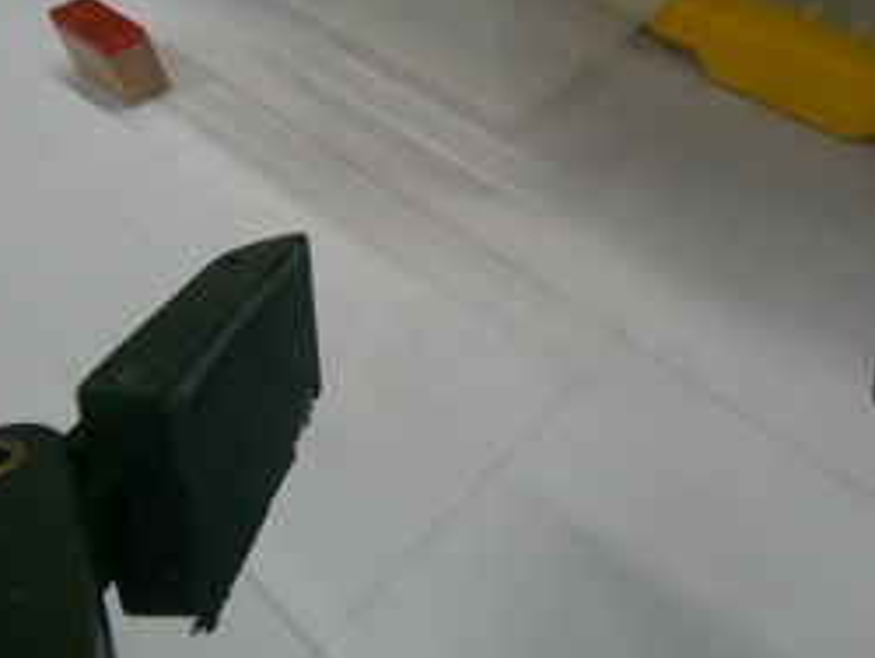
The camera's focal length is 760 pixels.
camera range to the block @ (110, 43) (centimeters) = 23
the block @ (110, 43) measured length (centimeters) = 4
